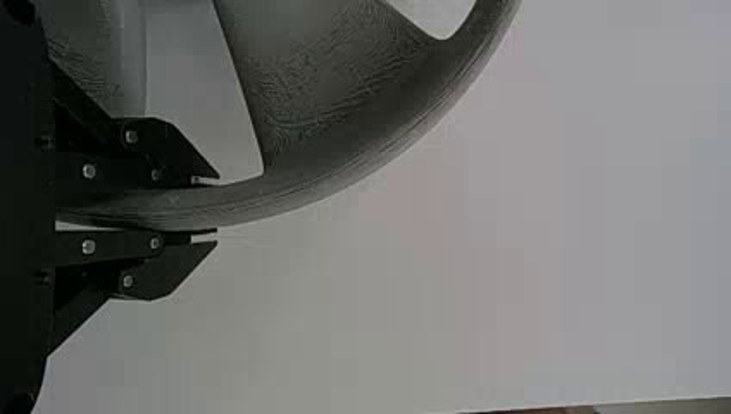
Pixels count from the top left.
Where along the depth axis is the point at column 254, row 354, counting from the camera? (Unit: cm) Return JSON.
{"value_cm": 23.4}
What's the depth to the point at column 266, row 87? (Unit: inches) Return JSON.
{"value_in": 5.4}
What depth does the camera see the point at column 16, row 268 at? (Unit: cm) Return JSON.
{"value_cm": 6.8}
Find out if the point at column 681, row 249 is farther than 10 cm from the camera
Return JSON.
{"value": true}
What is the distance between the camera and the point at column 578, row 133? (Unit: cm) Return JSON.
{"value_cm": 23.3}
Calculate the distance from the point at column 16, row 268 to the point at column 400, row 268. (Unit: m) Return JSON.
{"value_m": 0.189}
